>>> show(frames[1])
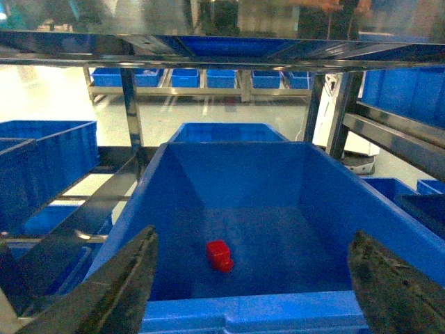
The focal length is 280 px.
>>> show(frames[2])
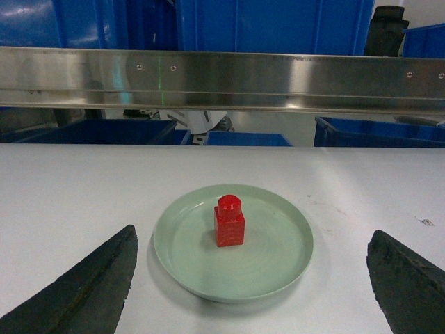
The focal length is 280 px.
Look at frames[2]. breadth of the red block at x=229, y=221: 3.3 cm
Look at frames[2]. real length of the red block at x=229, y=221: 6.0 cm
